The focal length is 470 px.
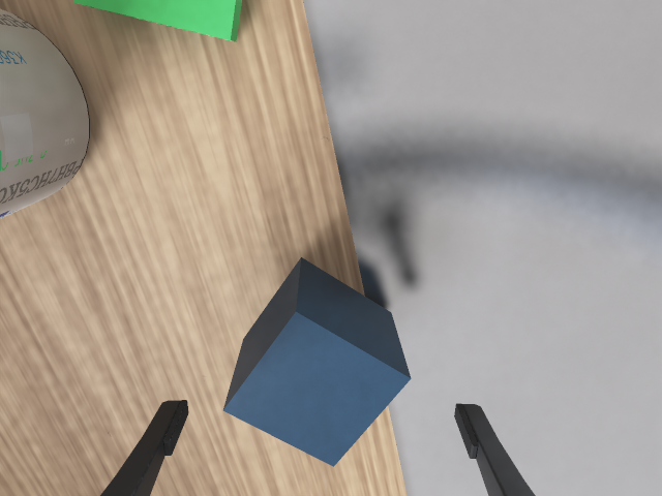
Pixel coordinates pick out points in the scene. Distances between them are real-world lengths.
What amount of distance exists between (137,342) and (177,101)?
4.00 inches

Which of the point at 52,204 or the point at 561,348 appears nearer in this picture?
the point at 52,204

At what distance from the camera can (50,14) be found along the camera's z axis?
0.503 ft

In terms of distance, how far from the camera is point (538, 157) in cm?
17.7

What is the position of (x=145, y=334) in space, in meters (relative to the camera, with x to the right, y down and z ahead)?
(-0.078, 0.036, 0.197)

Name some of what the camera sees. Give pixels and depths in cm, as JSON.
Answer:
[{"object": "cube", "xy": [318, 365], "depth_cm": 15.1}]

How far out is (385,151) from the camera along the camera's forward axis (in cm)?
17.4

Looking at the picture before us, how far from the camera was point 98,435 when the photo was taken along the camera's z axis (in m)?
0.215

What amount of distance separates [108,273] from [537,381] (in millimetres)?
192

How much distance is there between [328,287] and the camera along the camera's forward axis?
0.176 m

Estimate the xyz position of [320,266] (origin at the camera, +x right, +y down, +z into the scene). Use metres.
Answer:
(-0.004, 0.007, 0.187)

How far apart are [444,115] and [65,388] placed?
0.642 feet

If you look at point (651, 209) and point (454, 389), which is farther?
point (454, 389)

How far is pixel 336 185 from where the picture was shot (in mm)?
176

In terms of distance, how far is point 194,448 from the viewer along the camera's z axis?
0.219 m

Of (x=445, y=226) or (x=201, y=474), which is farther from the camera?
(x=201, y=474)

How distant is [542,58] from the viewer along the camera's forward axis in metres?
0.164

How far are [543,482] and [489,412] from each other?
2.15 inches
